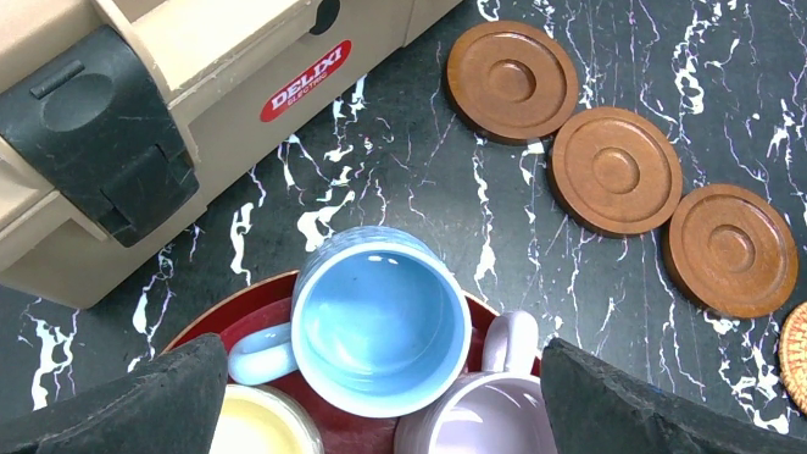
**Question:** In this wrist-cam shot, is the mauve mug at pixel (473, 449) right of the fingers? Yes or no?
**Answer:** Yes.

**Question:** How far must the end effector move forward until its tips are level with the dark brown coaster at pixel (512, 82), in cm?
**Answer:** Ignoring sideways offset, the dark brown coaster at pixel (512, 82) is ahead of the fingertips along the tool axis by 31.5 cm.

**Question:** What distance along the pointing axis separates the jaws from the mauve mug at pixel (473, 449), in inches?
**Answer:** Along where the gripper points, the separation between its tips and the mauve mug at pixel (473, 449) is 2.0 in.

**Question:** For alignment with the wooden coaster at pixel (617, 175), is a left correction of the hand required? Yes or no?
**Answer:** No.

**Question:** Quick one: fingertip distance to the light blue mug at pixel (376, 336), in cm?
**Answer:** Right now, the light blue mug at pixel (376, 336) is 18.3 cm from the gripper tips.

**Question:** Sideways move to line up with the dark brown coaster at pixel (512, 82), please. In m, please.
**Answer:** The lateral offset of the dark brown coaster at pixel (512, 82) from the gripper fingertips is 0.101 m right.

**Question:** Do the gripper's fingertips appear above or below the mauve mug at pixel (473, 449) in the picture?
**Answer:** In the picture, the gripper's fingertips are above the mauve mug at pixel (473, 449).

